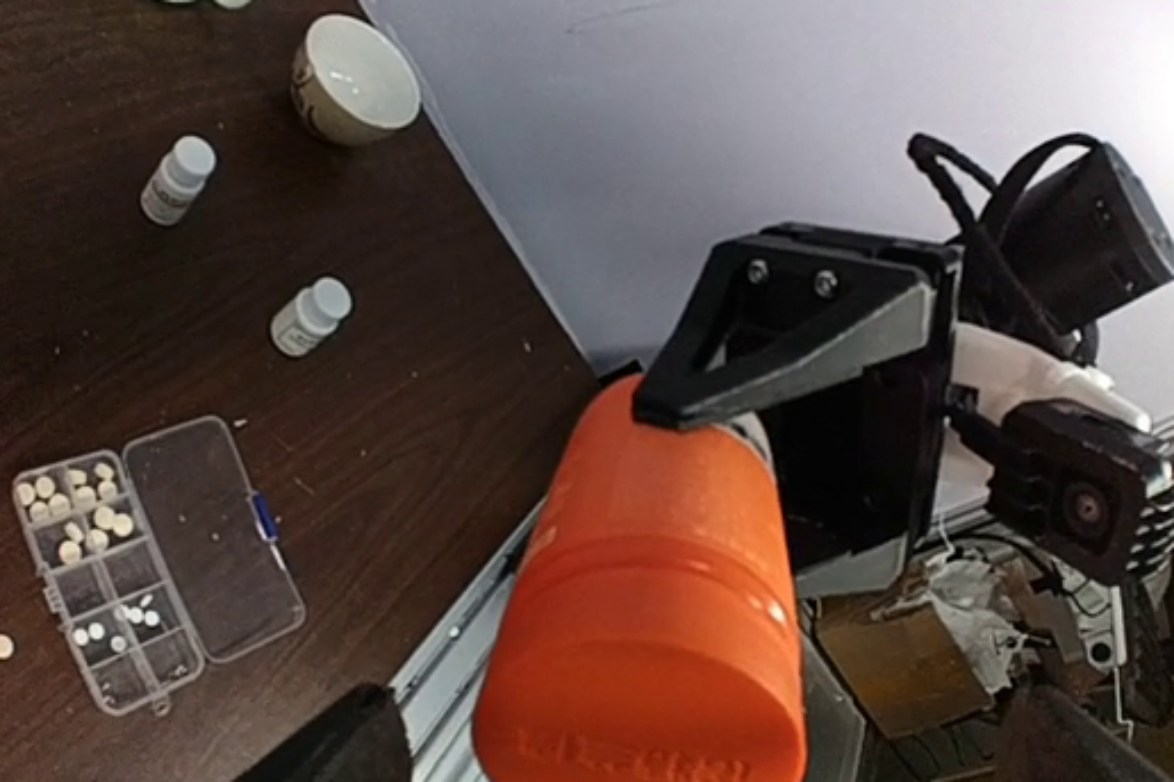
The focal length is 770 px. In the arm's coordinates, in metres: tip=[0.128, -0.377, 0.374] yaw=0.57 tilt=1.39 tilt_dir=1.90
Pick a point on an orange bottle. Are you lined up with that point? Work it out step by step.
Orange bottle: pixel (640, 708)
Going straight down, the gripper lands at: (623, 757)
Offset right in the picture: about -0.003 m
Offset up in the picture: about 0.006 m
Picture right, in the arm's axes = (cos(yaw), sin(yaw)) = (cos(0.57), sin(0.57)) = (0.842, 0.540)
Picture up, in the arm's axes = (-sin(yaw), cos(yaw)) = (-0.540, 0.842)
Move = offset right * picture right + offset up * picture up = -0.003 * (0.842, 0.540) + 0.006 * (-0.540, 0.842) = (-0.006, 0.003) m
New position = tip + move = (0.128, -0.377) + (-0.006, 0.003) = (0.122, -0.374) m
Distance to move = sqrt((-0.006)^2 + 0.003^2) = 0.007 m
Lined up (within 0.02 m)? 0.007 < 0.02, so yes
